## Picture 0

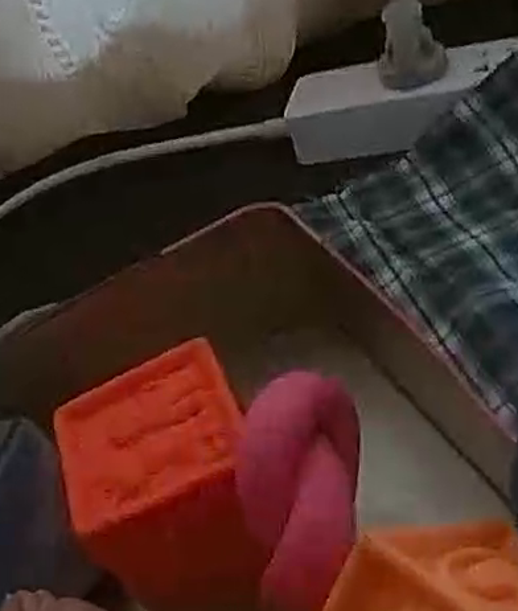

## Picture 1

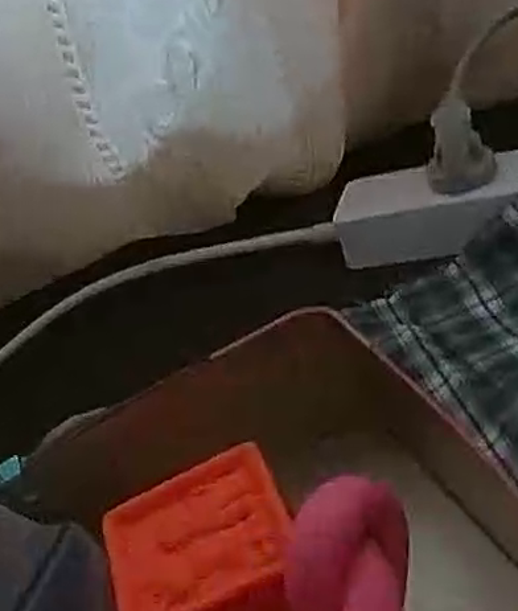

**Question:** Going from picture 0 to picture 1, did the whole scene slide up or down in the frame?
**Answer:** Down

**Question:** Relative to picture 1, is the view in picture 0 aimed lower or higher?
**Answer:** Lower

